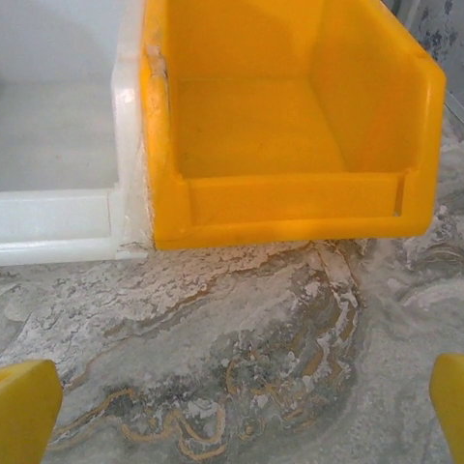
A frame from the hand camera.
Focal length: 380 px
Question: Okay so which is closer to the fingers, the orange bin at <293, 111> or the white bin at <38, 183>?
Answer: white bin

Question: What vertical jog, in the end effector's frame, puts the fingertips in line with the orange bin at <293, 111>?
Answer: 3.7 cm up

